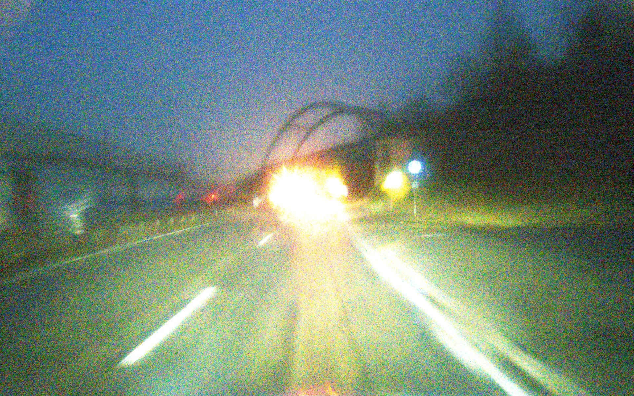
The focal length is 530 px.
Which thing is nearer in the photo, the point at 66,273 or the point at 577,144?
the point at 66,273

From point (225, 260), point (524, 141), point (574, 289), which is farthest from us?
point (524, 141)

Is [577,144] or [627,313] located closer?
[627,313]

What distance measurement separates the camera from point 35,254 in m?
13.3

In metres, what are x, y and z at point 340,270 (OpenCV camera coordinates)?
(0.41, 1.58, 11.74)

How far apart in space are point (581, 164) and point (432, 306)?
18002 mm

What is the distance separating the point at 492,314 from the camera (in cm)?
711

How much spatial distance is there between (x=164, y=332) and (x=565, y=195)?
1769 centimetres

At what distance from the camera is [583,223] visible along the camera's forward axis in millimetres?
17501

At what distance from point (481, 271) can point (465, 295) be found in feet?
6.78

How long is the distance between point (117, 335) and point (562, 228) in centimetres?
1536

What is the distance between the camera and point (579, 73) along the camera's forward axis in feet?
96.2

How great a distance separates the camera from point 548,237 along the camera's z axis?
706 inches

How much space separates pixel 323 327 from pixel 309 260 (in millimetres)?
6335

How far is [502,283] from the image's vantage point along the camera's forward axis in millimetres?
8948

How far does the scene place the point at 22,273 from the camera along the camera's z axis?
10.4 meters

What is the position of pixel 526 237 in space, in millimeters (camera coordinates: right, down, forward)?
(7047, 1386, 18384)

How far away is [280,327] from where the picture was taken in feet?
22.2

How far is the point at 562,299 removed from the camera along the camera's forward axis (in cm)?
745

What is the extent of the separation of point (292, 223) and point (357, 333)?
1975 centimetres

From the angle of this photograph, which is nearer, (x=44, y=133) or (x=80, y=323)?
(x=80, y=323)

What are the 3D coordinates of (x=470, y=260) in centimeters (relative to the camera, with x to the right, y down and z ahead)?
(338, 143, 1213)

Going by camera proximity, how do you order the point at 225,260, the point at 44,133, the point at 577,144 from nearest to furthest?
the point at 225,260 < the point at 577,144 < the point at 44,133
